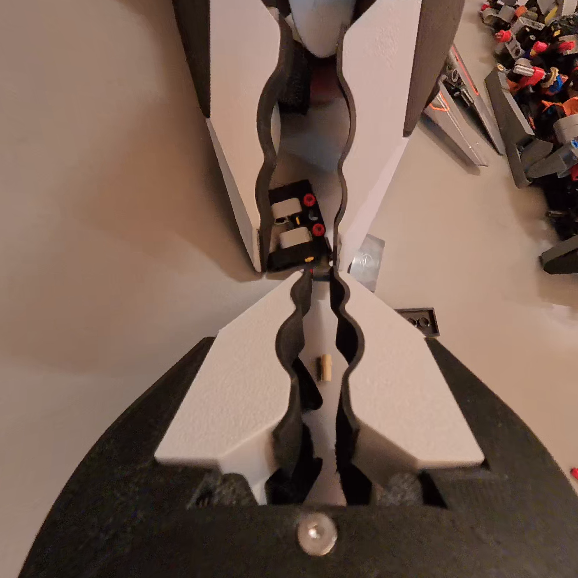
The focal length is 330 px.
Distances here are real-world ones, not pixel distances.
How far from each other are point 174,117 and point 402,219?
0.134 meters

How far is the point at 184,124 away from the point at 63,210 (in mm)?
72

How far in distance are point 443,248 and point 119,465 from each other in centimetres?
18.8

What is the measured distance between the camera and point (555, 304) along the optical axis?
0.195 metres

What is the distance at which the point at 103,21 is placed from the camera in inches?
7.58

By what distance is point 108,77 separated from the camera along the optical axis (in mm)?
181

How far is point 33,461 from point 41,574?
0.090 meters

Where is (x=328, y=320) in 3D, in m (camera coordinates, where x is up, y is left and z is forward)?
(-0.016, -0.020, 0.161)

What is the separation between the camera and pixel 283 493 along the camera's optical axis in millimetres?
131

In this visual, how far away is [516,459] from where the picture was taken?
0.058 m

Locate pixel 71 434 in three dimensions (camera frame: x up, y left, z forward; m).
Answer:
(-0.053, 0.077, 0.126)

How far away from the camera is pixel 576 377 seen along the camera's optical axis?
18.0 cm

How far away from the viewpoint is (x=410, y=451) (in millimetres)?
61

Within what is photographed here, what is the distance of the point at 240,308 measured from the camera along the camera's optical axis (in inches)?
6.08

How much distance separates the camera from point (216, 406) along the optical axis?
7.4 centimetres

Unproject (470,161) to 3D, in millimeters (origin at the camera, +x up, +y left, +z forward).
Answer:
(87, -127, 222)

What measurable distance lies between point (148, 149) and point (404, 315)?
0.500ft
